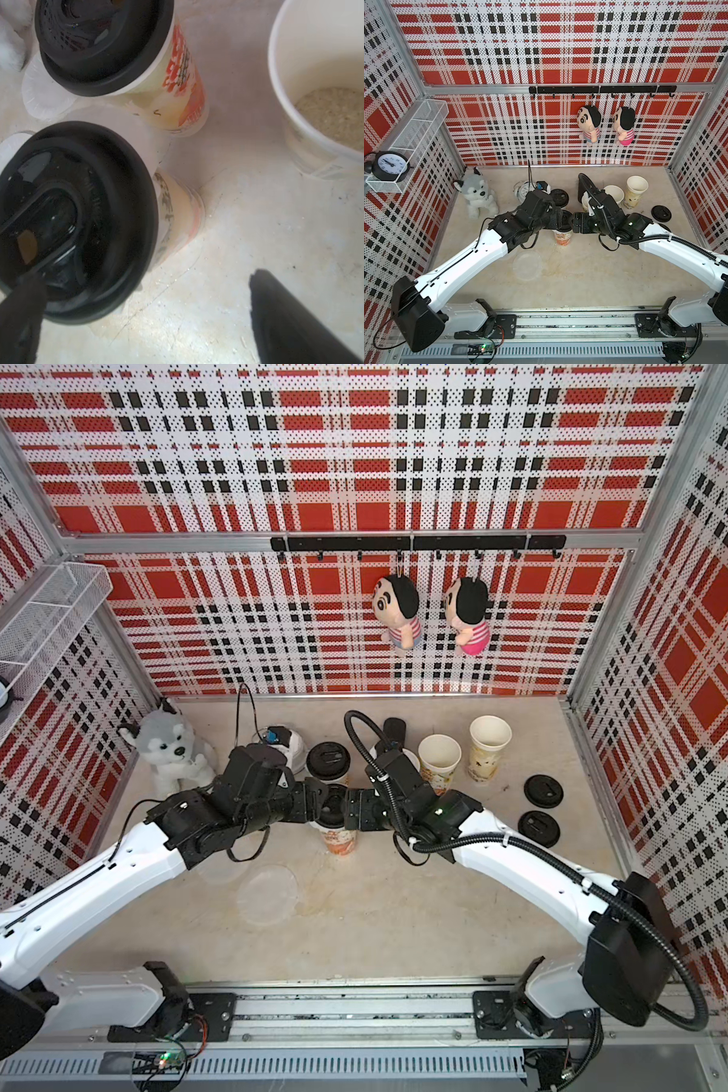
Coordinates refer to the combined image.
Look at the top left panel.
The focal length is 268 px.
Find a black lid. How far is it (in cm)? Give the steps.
Position in the image: (69, 219)
Edges: (0, 175), (148, 267)
Apparent size = sqrt((148 - 0)**2 + (267 - 175)**2) = 174 px
True size ~ 8.6 cm
Depth = focal length * true size / apparent size = 268 * 8.6 / 174 = 13.2 cm
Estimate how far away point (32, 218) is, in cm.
12.8
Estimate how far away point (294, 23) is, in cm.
12.7
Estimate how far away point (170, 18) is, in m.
0.15
